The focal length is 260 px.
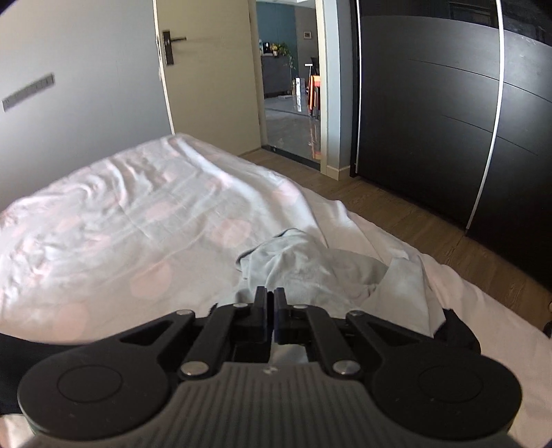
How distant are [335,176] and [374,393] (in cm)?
166.7

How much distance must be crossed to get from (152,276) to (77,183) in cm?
68.1

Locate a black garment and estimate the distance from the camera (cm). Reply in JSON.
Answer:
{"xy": [459, 331], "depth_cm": 21.1}

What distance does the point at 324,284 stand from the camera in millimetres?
246

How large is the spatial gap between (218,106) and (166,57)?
1.819ft

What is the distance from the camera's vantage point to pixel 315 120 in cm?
302.0

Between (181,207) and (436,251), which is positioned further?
(436,251)

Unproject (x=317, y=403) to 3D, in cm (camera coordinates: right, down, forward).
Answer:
(1.0, 3.6, 4.5)

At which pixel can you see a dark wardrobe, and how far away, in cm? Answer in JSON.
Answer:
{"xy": [448, 120], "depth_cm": 87.9}

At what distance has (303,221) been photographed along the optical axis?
16.49 inches

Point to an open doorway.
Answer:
[293, 86]

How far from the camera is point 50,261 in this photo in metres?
0.38

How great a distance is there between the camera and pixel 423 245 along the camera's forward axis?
3.405 feet

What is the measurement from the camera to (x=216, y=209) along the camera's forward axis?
1.587ft

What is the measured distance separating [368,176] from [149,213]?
1317 millimetres

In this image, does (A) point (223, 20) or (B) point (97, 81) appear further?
(A) point (223, 20)

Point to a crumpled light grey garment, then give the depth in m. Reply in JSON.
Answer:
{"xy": [310, 268], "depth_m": 0.262}

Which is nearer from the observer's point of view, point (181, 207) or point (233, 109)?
point (181, 207)

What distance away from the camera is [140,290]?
1.086ft

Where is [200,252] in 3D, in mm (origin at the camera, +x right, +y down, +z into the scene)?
(-110, 32, 390)

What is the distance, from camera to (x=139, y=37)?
117.7cm
